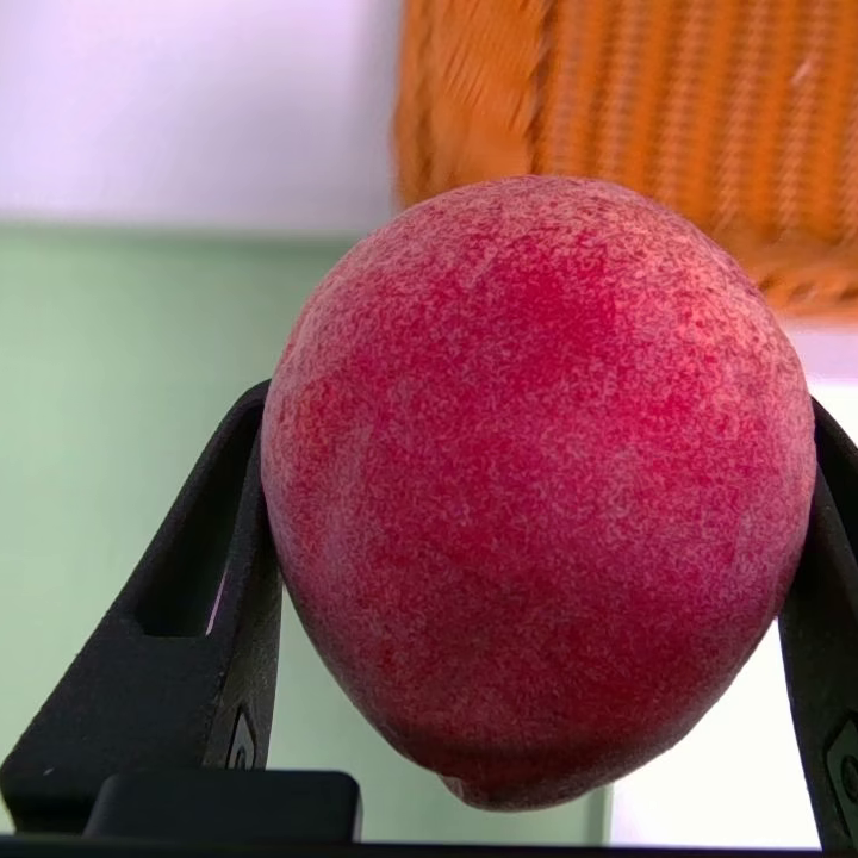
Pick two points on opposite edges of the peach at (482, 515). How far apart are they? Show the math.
Actual size ≈ 6.5 cm
Edges: (308, 632), (776, 320)
Apparent size = sqrt((776 - 308)^2 + (632 - 320)^2) = 562 px
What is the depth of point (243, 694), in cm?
8.3
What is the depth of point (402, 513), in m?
0.079
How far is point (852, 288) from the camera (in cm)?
23.1
